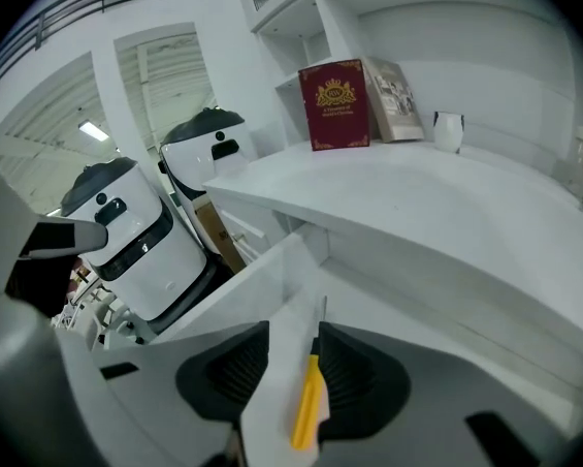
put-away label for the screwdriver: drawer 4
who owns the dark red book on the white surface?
Can't tell who owns it from the photo.
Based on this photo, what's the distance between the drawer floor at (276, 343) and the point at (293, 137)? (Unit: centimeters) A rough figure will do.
69 cm
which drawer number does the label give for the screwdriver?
drawer 4
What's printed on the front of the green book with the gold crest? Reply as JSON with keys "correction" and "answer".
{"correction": "the book with the gold crest is dark red, not green", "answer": "a gold crest with gold lettering below it"}
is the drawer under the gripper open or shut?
The drawer is open.
